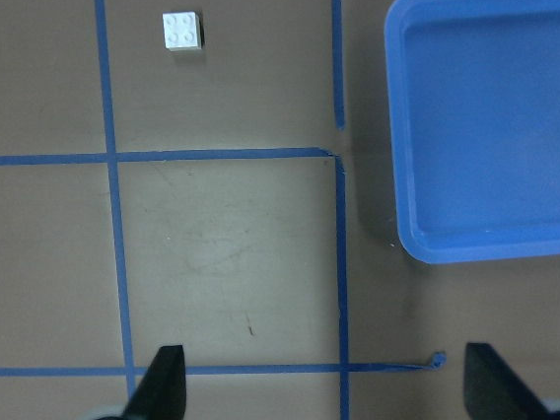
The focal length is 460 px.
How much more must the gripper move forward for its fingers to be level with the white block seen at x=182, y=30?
around 312 millimetres
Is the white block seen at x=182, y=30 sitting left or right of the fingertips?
left
